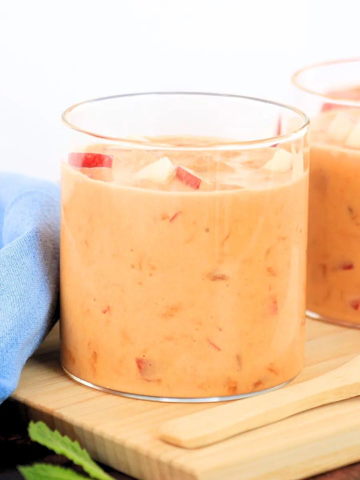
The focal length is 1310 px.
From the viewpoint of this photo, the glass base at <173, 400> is 43.0 centimetres away.
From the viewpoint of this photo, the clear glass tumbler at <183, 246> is 41.6 centimetres away.
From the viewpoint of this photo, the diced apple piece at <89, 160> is 42.8 centimetres away.
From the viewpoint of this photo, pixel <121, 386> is 43.4 centimetres away.
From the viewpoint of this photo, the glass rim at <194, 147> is 41.0 centimetres away.
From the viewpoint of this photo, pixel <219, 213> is 41.5 centimetres away.
